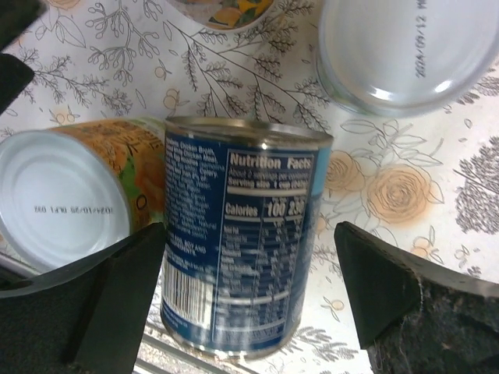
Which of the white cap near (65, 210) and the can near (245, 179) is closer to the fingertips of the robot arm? The can
